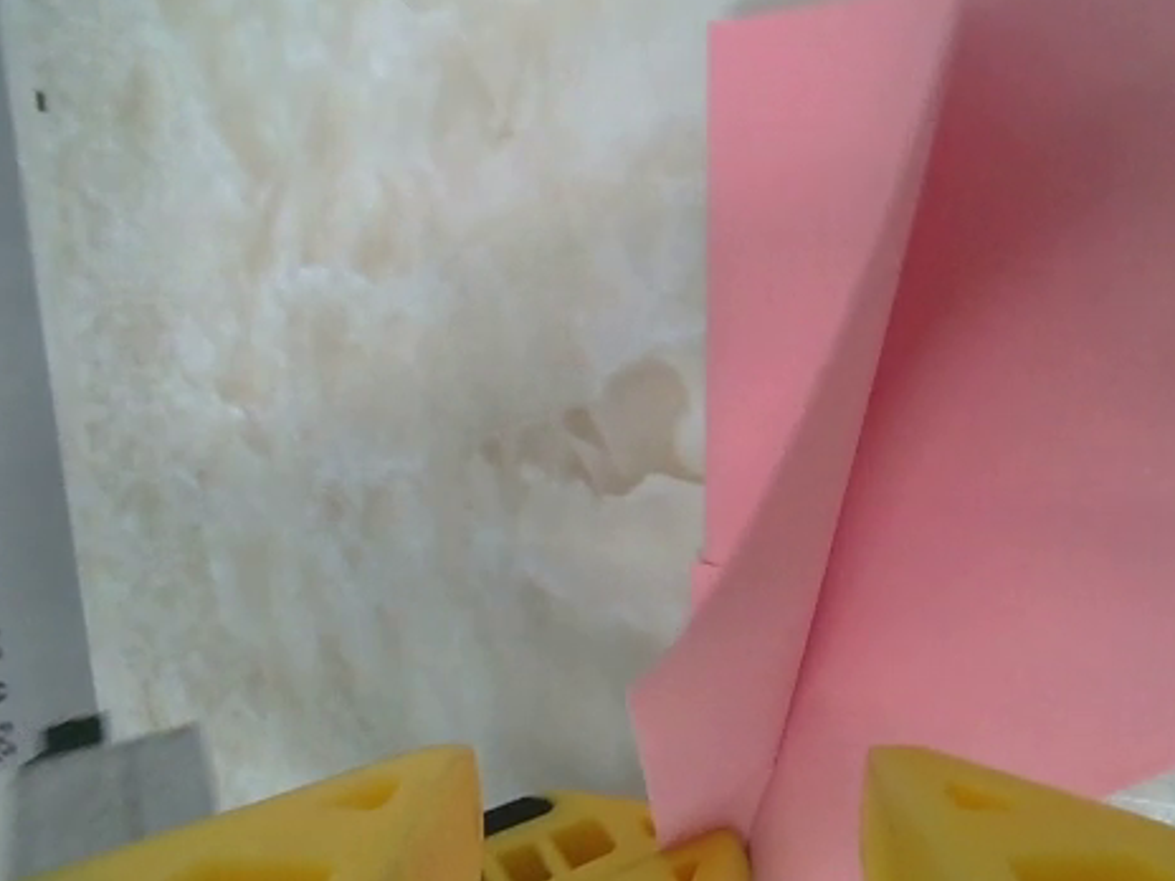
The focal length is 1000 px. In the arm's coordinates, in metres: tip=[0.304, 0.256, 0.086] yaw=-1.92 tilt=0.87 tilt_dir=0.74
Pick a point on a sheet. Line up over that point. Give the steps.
Sheet: pixel (1069, 381)
Where the gripper would land: (1052, 621)
Gap right in the picture ≈ 0.002 m
Gap up in the picture ≈ 0.036 m
Picture right, in the arm's axes = (cos(yaw), sin(yaw)) = (cos(-1.92), sin(-1.92)) = (-0.342, -0.940)
Picture up, in the arm's axes = (-sin(yaw), cos(yaw)) = (0.940, -0.342)
Move = gap right × picture right + gap up × picture up = 0.002 × (-0.342, -0.940) + 0.036 × (0.940, -0.342) = (0.033, -0.014) m
New position = tip + move = (0.304, 0.256) + (0.033, -0.014) = (0.337, 0.242) m
Distance to move = √(0.033² + (-0.014)²) = 0.036 m
Lined up to begin with (within 0.02 m)? 0.036 ≥ 0.02, so no
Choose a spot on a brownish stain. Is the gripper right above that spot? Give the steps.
Brownish stain: pixel (614, 434)
Where the gripper would land: (1052, 621)
Gap right in the picture ≈ -0.097 m
Gap up in the picture ≈ 0.021 m
Picture right, in the arm's axes = (cos(yaw), sin(yaw)) = (cos(-1.92), sin(-1.92)) = (-0.342, -0.940)
Picture up, in the arm's axes = (-sin(yaw), cos(yaw)) = (0.940, -0.342)
Move = gap right × picture right + gap up × picture up = -0.097 × (-0.342, -0.940) + 0.021 × (0.940, -0.342) = (0.053, 0.084) m
New position = tip + move = (0.304, 0.256) + (0.053, 0.084) = (0.357, 0.340) m
Distance to move = √(0.053² + 0.084²) = 0.099 m
Lined up (within 0.02 m)? 0.099 ≥ 0.02, so no
